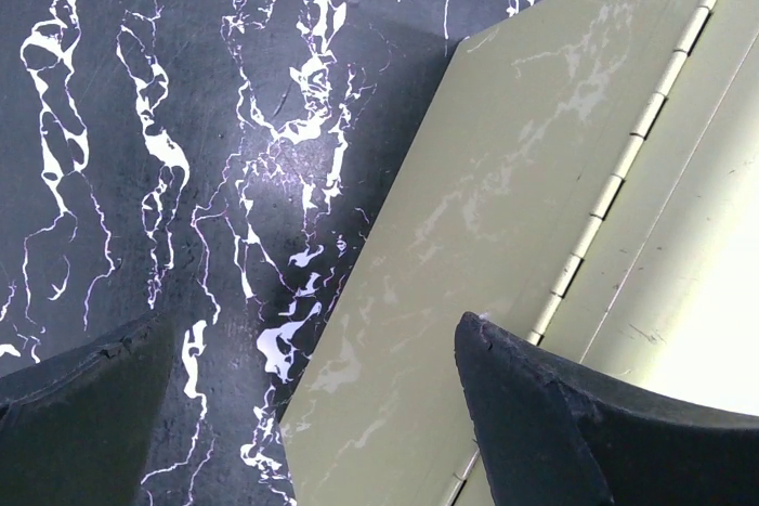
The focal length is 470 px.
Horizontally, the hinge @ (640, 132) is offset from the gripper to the right.
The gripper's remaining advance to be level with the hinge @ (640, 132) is 0.03m.
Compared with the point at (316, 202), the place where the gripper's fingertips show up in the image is lower.
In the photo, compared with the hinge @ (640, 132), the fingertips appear lower.
